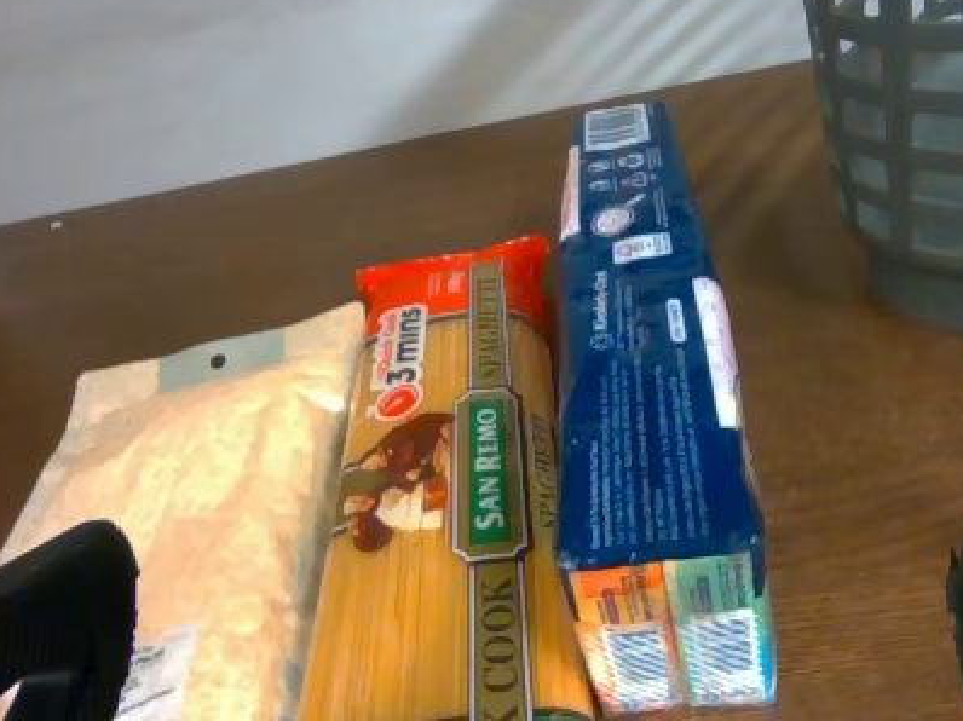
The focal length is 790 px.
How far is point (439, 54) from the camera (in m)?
0.583
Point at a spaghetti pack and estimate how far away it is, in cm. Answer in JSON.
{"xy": [656, 494], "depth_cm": 19.9}
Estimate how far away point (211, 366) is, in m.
0.391
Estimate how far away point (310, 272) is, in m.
0.483
